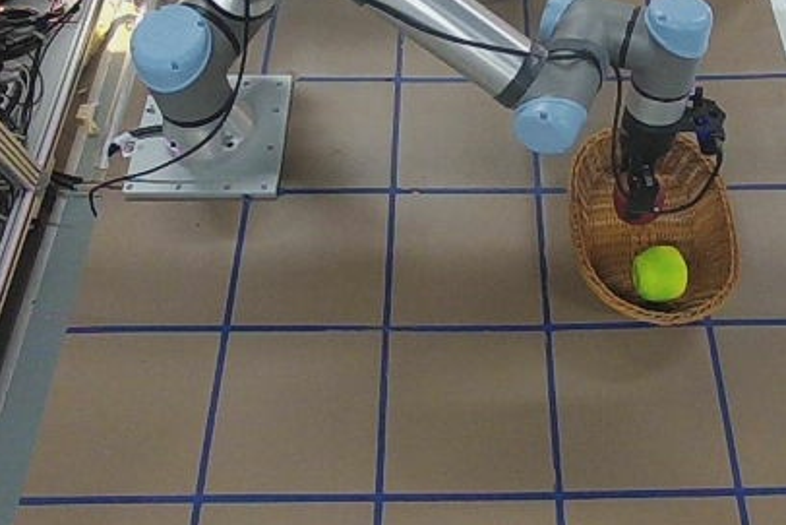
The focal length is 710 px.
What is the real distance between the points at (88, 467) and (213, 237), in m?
0.373
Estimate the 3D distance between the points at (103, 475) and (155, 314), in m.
0.234
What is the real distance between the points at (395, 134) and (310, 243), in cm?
24.8
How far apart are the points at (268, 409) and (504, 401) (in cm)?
33.3
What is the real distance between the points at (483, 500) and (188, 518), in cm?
38.6
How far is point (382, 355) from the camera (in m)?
1.044
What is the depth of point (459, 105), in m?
1.271
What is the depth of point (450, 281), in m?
1.103
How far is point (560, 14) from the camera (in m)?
0.854
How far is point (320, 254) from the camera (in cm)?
112.6
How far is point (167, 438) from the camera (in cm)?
98.8
